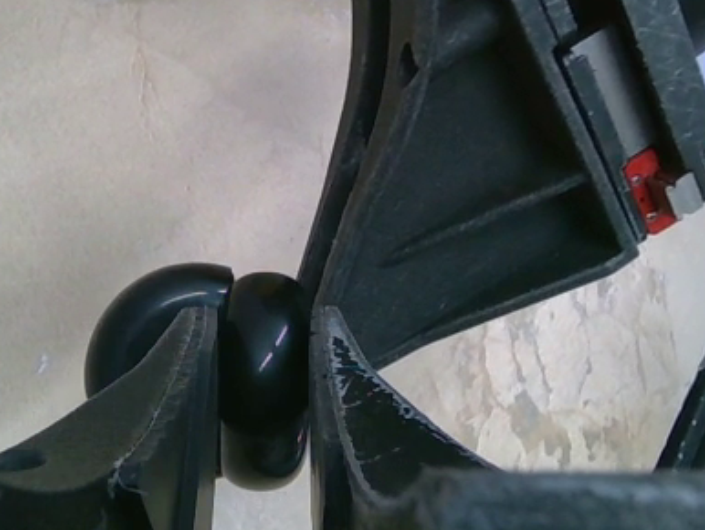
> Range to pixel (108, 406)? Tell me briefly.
Looks like 9.1 cm.
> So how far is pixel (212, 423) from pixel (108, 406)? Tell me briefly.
Straight line: 1.5 cm.
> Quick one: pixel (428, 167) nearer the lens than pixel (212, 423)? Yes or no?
No.
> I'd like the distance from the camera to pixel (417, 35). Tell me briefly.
About 13.6 cm from the camera.
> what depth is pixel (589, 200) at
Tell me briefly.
Around 15.8 cm.
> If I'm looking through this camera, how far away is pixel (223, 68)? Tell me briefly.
Somewhere near 30.6 cm.
